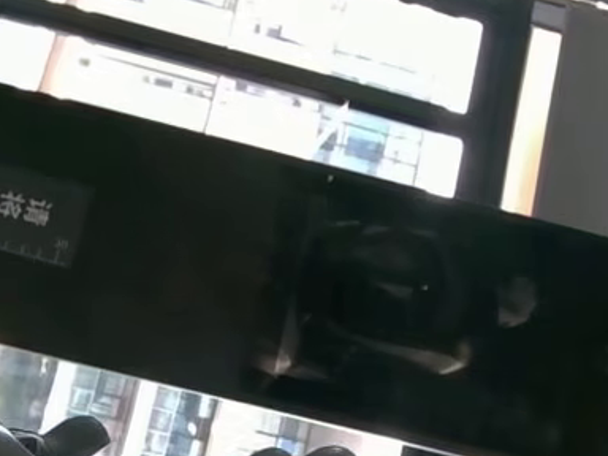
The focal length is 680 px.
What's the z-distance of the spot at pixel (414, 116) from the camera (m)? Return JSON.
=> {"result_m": 3.141}
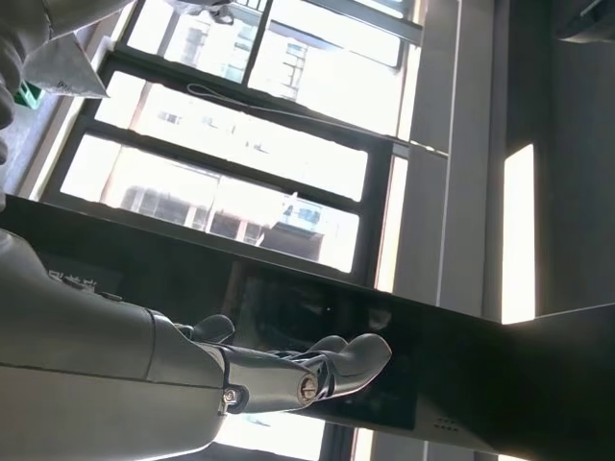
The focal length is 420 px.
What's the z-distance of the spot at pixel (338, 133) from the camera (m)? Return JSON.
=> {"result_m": 3.446}
